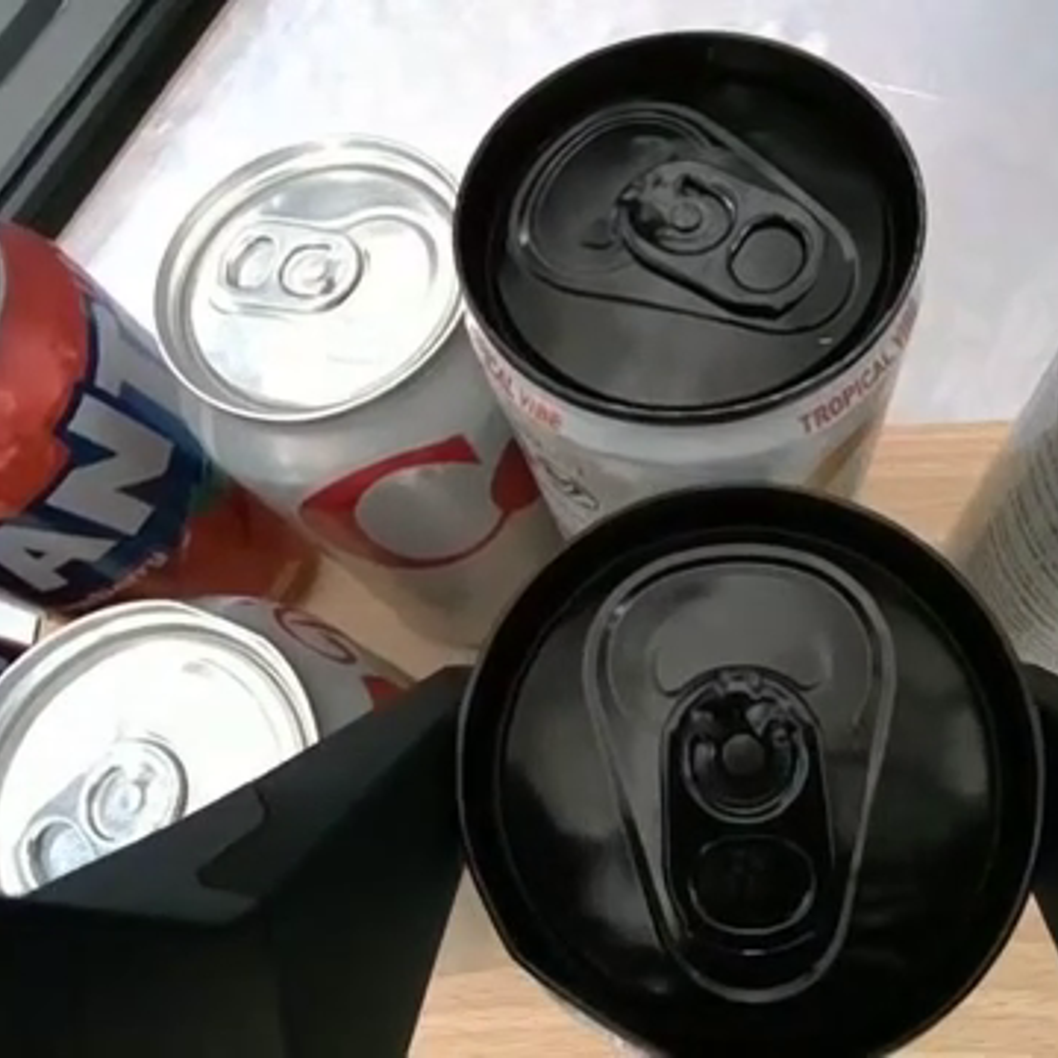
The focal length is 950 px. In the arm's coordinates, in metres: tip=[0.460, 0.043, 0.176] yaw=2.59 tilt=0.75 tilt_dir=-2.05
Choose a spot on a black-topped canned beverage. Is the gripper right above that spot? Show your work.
Black-topped canned beverage: at (753, 780)
Where the gripper would land: (727, 705)
Offset right in the picture ≈ 0.002 m
Offset up in the picture ≈ -0.011 m
Picture right, in the arm's axes = (cos(yaw), sin(yaw)) = (cos(2.59), sin(2.59)) = (-0.852, 0.524)
Picture up, in the arm's axes = (-sin(yaw), cos(yaw)) = (-0.524, -0.852)
Move = offset right * picture right + offset up * picture up = 0.002 * (-0.852, 0.524) + (-0.011) * (-0.524, -0.852) = (0.004, 0.010) m
Goal = tip + move = (0.460, 0.043) + (0.004, 0.010) = (0.464, 0.053) m
Length of the move = sqrt(0.004^2 + 0.010^2) = 0.011 m
Lined up (within 0.02 m)? 0.011 < 0.02, so yes
